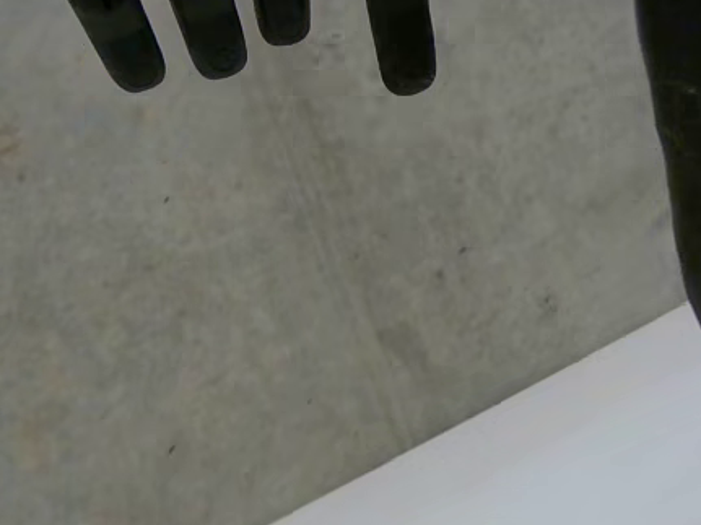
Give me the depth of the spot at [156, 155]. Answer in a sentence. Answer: Its depth is about 61.5 cm.
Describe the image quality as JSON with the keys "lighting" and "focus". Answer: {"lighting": "soft and even, slightly dim", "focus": "somewhat soft, with little fine detail"}
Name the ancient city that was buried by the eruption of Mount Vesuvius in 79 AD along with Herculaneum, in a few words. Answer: Pompeii
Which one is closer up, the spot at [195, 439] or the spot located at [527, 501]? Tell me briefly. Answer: Going with the spot located at [527, 501].
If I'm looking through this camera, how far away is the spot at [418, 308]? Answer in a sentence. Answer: I'd estimate 67.3 cm.
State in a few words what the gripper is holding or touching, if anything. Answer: Nothing visible
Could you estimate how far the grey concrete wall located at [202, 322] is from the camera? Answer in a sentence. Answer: That's 61.1 cm.
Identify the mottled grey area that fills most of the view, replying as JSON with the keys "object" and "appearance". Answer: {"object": "concrete-like surface", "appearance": "flat and grey, with faint streaks and small dark specks"}
